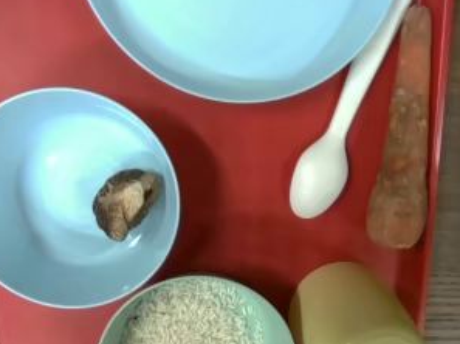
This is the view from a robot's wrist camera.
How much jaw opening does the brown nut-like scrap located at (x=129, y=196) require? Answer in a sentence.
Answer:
The span of the brown nut-like scrap located at (x=129, y=196) from edge to edge is 2.9 cm.
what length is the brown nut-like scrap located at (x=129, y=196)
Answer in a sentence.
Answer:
A ruler laid along the brown nut-like scrap located at (x=129, y=196) would read about 4.3 cm.
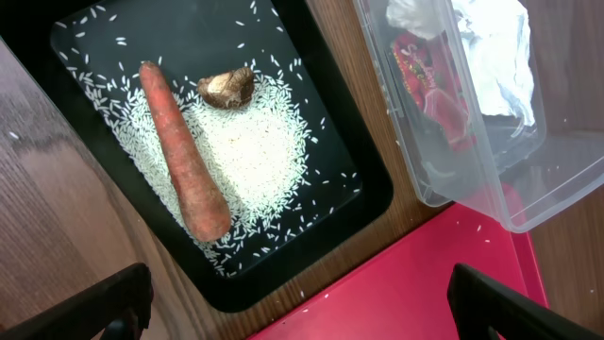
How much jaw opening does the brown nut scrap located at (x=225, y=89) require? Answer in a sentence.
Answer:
The span of the brown nut scrap located at (x=225, y=89) from edge to edge is 2.6 cm.
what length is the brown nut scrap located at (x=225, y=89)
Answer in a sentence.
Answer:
A ruler laid along the brown nut scrap located at (x=225, y=89) would read about 3.9 cm.
